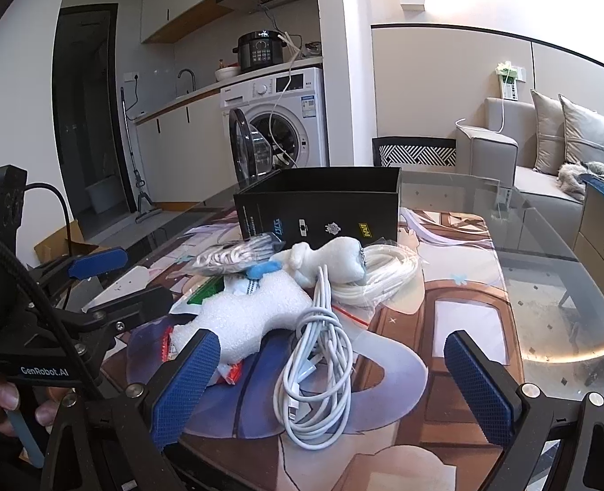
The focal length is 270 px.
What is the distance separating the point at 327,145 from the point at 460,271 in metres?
1.189

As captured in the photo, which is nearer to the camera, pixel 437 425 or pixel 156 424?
pixel 156 424

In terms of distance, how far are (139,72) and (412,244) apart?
270.0cm

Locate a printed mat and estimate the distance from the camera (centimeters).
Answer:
(453, 318), 18.2 centimeters

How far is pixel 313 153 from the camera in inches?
50.88

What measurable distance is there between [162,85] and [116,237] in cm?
144.3

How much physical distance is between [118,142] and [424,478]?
266.6cm

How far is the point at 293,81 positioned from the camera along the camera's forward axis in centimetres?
115.1

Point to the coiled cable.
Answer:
(315,376)

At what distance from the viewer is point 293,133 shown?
1.284m

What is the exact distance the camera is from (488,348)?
148 millimetres

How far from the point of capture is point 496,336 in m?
0.155

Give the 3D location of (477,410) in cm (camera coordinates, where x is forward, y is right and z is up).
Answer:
(6.4, 5.7, -5.5)

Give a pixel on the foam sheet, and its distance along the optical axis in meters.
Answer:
[249,318], 0.157 meters

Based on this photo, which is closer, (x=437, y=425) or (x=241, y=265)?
(x=437, y=425)

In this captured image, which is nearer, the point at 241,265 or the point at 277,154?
the point at 241,265

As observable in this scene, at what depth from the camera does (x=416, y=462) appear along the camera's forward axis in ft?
0.314

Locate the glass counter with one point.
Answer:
[586,305]

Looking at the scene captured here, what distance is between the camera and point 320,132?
1.238 m

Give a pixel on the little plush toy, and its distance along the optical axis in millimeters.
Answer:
(333, 261), 209 millimeters

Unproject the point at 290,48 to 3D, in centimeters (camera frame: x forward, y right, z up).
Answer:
(130.0, -10.7, 115.9)

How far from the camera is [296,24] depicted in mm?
1427
